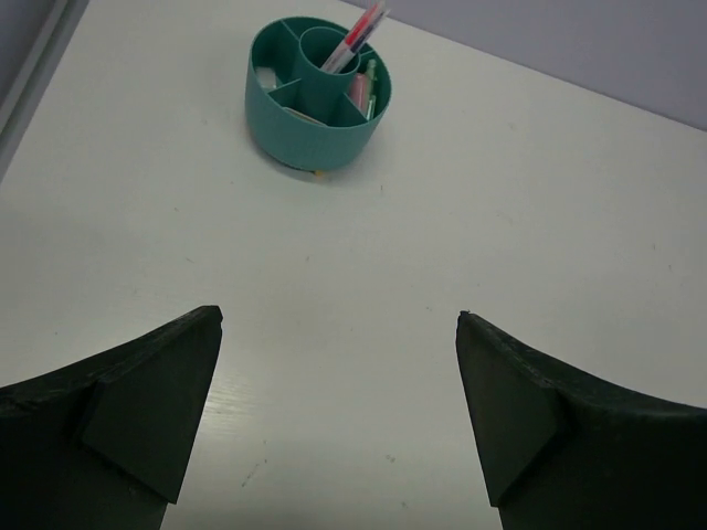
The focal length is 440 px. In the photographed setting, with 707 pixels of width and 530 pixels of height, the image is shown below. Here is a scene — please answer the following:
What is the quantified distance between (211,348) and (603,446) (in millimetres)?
114

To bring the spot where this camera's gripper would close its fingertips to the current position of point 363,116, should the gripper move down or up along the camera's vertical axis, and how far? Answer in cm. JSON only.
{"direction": "up", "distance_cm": 17.1}

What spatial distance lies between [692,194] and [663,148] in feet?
0.308

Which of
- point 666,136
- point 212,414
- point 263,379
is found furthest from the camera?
point 666,136

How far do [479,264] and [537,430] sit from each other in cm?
45.9

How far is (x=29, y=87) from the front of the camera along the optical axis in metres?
0.435

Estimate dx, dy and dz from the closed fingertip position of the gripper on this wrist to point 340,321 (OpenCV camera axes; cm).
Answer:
(-0.7, 3.7, 29.1)

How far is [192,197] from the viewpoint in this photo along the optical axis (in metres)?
0.441

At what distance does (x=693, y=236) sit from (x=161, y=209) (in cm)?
76.7

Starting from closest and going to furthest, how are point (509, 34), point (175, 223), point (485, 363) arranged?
point (485, 363) < point (175, 223) < point (509, 34)

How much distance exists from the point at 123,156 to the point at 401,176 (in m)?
0.309

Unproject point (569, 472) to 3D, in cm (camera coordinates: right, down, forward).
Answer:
(3.5, 3.3, 7.0)

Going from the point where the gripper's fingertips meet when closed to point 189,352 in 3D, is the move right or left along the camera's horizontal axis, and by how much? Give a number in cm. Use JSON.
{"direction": "left", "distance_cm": 4.0}

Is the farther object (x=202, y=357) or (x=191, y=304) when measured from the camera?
(x=191, y=304)

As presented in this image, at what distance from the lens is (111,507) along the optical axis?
8.5 cm

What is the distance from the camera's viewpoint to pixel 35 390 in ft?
0.246

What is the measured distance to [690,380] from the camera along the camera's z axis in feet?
1.837

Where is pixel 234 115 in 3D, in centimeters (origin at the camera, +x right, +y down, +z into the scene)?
(-13.6, -17.6, 49.5)

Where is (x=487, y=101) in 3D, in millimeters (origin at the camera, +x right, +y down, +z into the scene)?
(200, -251, 645)

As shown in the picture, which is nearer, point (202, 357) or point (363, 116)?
point (202, 357)

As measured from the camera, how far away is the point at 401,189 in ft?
1.737

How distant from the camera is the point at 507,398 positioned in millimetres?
97

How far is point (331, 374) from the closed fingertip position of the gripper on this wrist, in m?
0.282

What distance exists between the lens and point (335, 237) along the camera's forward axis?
18.70 inches

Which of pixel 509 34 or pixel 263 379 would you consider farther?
pixel 509 34

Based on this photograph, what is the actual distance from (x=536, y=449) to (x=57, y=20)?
632 mm

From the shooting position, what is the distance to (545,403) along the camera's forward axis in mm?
78
